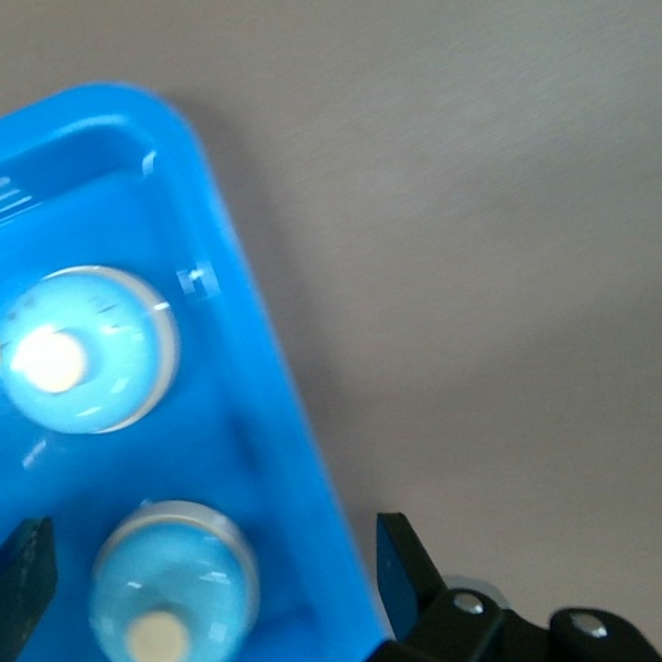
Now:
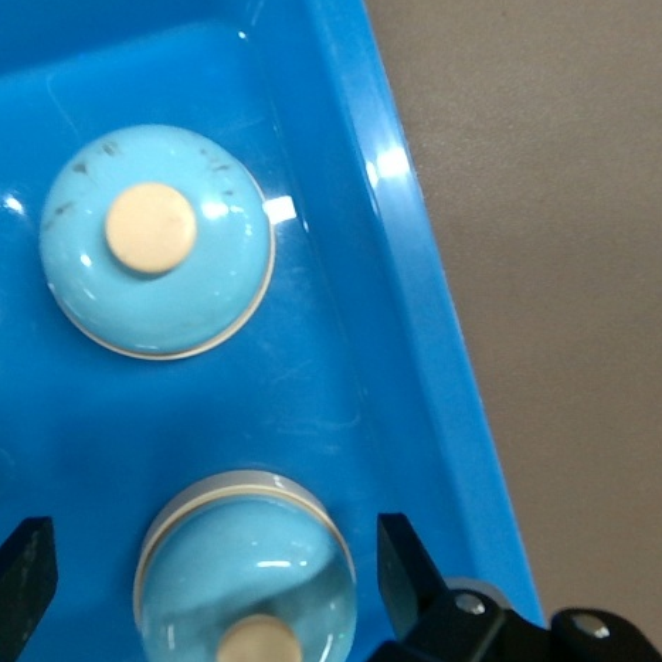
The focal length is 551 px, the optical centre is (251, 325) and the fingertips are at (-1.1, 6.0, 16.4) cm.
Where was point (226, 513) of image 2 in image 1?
[145, 537]
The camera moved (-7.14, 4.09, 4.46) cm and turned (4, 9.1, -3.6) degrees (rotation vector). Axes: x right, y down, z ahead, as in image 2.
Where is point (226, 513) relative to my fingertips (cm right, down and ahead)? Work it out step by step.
In image 1: (145, 537)
Lens distortion: small
With the camera's turn undone = (145, 537) rotated by (-4, -9.1, 3.6) degrees = (30, 583)
Disparity in x = 30 − 226 = -196 px
Pixels from centre = 30 − 251 = -221 px
Depth = (focal length × move right − pixels from centre × move ahead) / disparity = (551 × (-7.14) − (-221) × 4.46) / (-196) = (-3934.14 − (-985.66)) / (-196) = -2948.48 / (-196) = 15.0 cm
Right of the camera = (x − centre x) × depth / focal length = (226 − 251) × 15.0 / 551 = -0.7 cm
Down from the camera = (y − centre y) × depth / focal length = (513 − 325) × 15.0 / 551 = 5.1 cm
Offset = (right, down, depth) − fingertips = (-0.7, 5.1, 15.0) − (-1.1, 6.0, 16.4) = (0.4, -0.9, -1.4) cm
Between the fingers? yes
